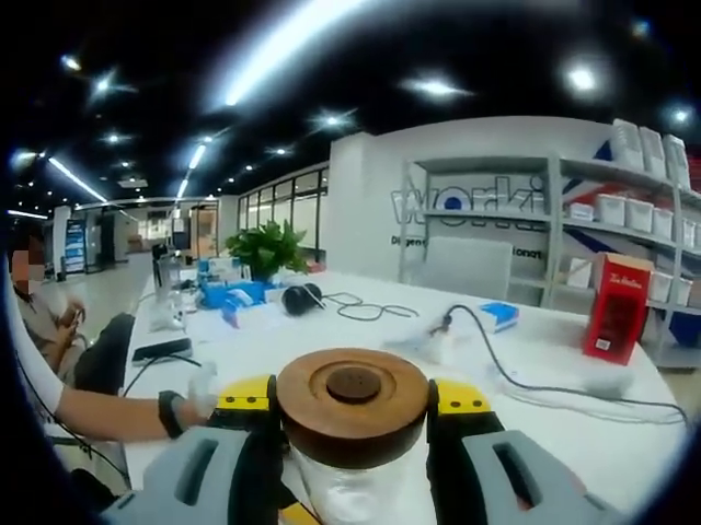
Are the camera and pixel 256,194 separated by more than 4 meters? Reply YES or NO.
YES
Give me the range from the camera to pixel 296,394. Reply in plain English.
Its depth is about 0.09 meters.
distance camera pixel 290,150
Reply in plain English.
It's about 3.83 meters away.
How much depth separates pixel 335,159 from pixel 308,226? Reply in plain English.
Close to 1.43 meters.
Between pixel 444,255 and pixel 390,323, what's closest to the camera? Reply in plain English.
Pixel 390,323 is nearer the lens.
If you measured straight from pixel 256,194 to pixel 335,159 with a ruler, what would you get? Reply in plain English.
Approximately 3.56 meters.
